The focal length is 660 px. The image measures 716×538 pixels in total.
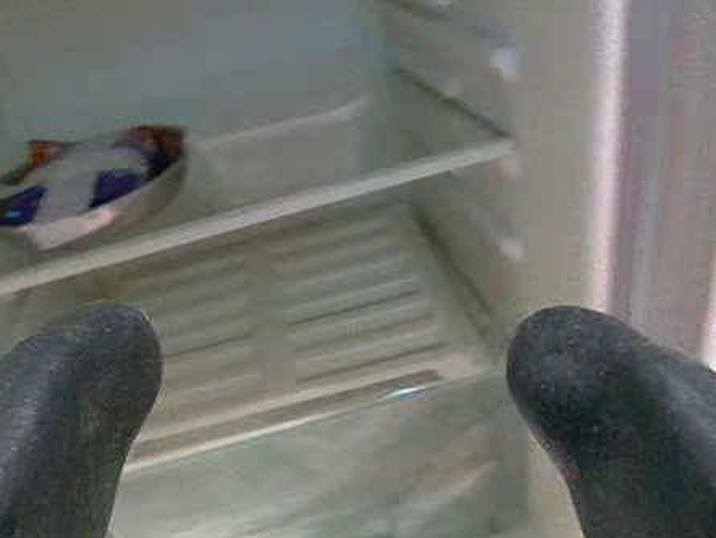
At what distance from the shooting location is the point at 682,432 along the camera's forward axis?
2.69 inches

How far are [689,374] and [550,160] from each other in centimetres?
32.6

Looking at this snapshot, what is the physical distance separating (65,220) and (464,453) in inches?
14.94

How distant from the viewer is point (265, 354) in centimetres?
53.8

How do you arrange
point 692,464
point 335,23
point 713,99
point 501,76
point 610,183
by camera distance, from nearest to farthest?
point 692,464 < point 713,99 < point 610,183 < point 501,76 < point 335,23

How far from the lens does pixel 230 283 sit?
24.94 inches

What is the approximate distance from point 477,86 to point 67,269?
0.953ft

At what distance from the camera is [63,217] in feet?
1.30

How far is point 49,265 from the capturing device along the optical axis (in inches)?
15.72

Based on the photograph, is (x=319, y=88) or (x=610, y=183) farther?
(x=319, y=88)

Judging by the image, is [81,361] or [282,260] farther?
[282,260]

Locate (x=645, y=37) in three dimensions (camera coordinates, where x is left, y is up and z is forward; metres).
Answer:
(-0.118, 0.095, 0.285)

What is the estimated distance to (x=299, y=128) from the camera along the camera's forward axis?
606mm

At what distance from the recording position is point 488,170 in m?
0.47

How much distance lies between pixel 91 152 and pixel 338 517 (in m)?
0.38

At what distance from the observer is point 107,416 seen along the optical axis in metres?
0.08

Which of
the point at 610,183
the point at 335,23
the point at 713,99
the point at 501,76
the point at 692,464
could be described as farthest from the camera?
the point at 335,23

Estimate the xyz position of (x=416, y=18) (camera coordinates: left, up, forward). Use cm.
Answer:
(-4.3, 19.1, 51.4)

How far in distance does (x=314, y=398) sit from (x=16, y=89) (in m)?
0.36

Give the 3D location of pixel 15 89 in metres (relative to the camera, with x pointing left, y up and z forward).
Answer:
(0.293, 0.153, 0.540)

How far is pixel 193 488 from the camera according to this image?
1.691 ft

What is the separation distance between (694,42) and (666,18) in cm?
1.5

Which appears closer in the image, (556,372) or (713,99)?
(556,372)
